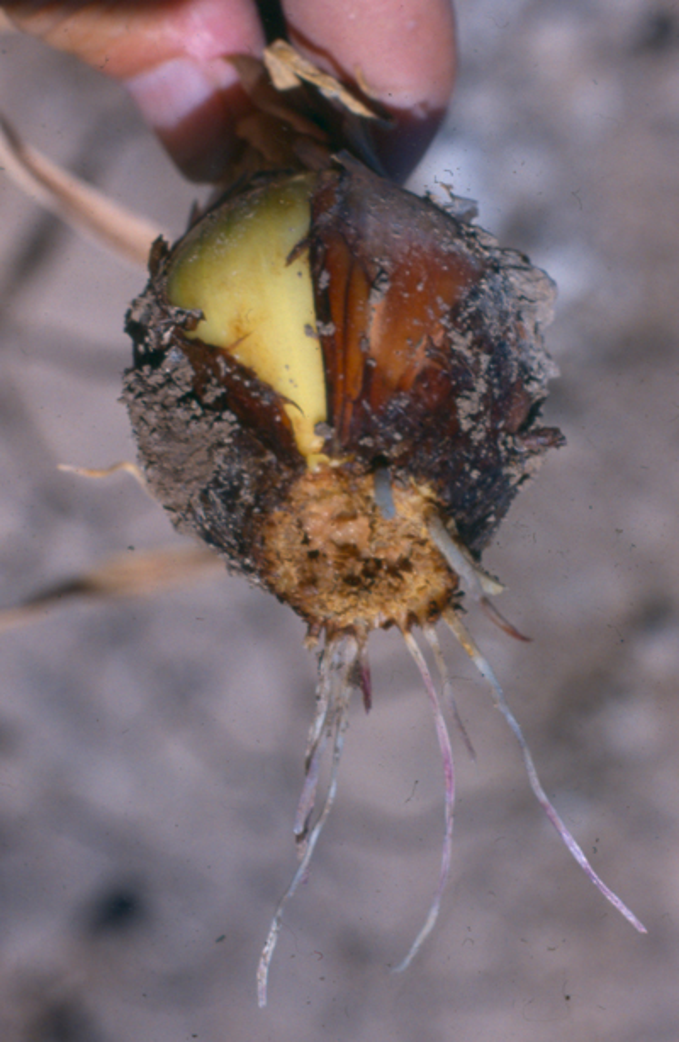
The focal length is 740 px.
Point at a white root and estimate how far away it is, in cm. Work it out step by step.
Pixel: (321, 727)
Edges: (263, 1005), (348, 635)
Size in pixels = √((348 - 263)² + (1005 - 635)²) = 380 px
Actual size ≈ 4.3 cm
Depth = focal length × actual size / size in pixels = 740 × 4.3 / 380 = 8.4 cm
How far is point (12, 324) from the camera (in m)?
0.121
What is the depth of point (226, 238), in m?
0.076
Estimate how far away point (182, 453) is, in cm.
7.9
